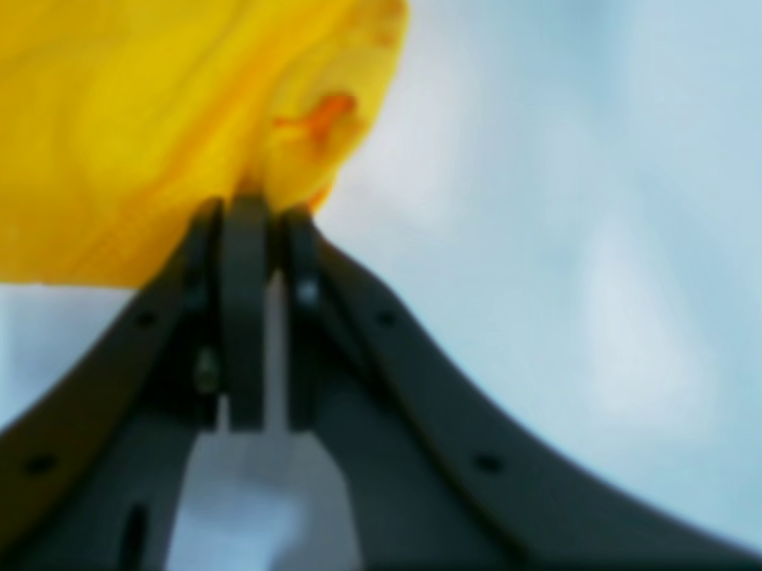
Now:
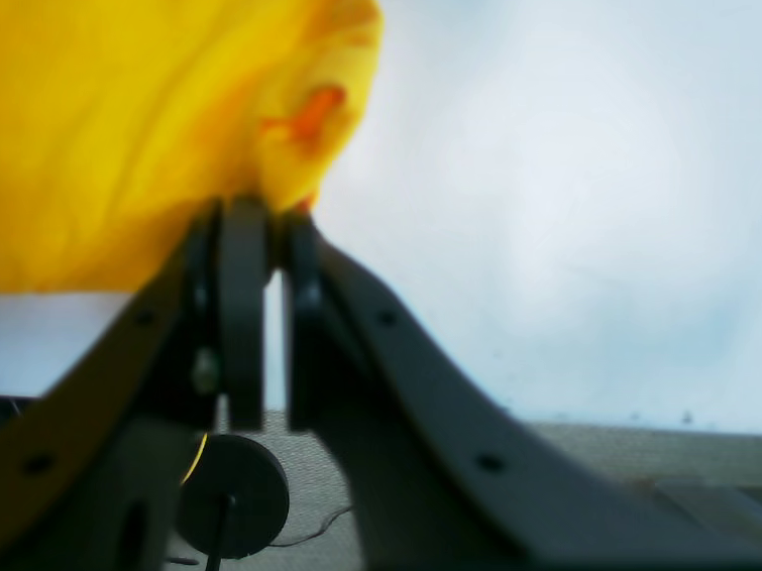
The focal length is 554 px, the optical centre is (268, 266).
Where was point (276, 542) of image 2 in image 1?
out of view
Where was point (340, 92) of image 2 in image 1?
moved
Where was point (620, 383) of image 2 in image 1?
out of view
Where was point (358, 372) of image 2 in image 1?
on the gripper
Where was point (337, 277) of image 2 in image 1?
on the gripper
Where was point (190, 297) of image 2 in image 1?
on the gripper
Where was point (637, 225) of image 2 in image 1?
out of view
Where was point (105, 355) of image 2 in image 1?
on the gripper
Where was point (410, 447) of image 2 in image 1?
on the gripper
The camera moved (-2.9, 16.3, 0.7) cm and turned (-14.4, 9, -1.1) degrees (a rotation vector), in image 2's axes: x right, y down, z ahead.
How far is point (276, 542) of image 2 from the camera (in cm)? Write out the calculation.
Match in image 1: out of view, so can't triangulate
Depth ≈ 100.8 cm
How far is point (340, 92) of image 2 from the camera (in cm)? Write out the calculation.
Match in image 1: it moved, so can't triangulate
Depth ≈ 12.0 cm
